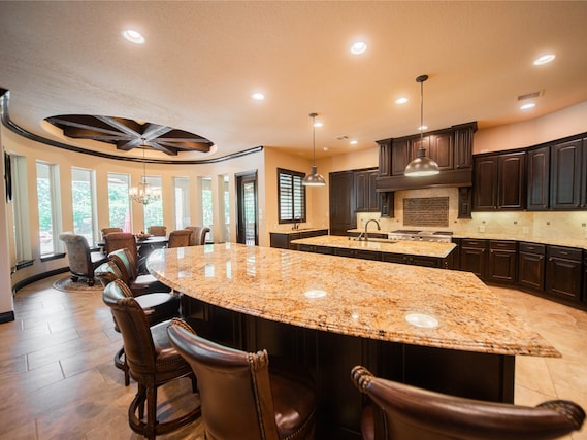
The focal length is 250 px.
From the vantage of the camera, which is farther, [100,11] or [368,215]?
[368,215]

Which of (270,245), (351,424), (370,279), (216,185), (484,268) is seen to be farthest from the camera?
(216,185)

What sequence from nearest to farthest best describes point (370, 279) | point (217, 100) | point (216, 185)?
point (370, 279)
point (217, 100)
point (216, 185)

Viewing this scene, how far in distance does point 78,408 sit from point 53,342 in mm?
1360

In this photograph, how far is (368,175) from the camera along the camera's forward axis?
5865 mm

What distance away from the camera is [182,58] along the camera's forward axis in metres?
2.44

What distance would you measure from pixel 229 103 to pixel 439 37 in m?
2.55

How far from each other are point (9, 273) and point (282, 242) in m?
4.04

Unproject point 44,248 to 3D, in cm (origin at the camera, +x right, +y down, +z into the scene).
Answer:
(-518, 61, 553)

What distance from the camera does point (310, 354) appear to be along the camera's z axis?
140 cm

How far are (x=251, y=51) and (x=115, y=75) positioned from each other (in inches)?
63.2

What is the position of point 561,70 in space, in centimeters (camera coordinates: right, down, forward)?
(293, -163, 253)

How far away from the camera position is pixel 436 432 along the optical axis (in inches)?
20.2

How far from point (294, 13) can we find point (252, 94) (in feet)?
4.69

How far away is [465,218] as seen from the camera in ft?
15.4

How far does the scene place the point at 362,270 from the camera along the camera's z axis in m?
1.88

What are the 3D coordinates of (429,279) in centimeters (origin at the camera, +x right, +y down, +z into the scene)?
(91, 40, 160)

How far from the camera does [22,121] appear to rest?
432 cm

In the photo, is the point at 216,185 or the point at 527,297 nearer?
the point at 527,297

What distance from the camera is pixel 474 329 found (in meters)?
0.92

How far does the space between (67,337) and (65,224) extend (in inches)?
159

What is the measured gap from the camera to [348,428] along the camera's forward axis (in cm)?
129
